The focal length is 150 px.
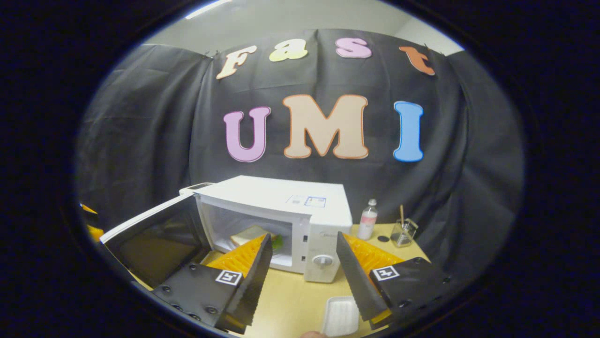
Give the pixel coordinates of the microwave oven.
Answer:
[281,220]

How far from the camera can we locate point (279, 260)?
0.374 metres

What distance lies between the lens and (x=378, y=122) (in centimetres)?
55.7

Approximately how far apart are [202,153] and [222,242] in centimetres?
64.9

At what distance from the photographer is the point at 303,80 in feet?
1.939

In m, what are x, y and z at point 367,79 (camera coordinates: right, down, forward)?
(0.306, -0.489, 0.521)

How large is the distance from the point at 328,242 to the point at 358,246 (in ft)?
0.592

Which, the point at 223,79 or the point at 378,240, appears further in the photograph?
the point at 223,79

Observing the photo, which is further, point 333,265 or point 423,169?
point 423,169

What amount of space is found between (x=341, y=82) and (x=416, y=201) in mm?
751

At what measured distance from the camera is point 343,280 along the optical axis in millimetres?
325

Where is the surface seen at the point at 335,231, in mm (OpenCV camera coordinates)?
(67, 129, 264)

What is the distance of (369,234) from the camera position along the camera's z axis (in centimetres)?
52.6

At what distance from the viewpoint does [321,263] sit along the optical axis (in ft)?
0.909

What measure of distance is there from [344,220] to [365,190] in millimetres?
423

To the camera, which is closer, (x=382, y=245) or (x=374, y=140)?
(x=382, y=245)

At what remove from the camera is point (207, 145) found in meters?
0.766

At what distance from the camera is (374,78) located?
0.511m
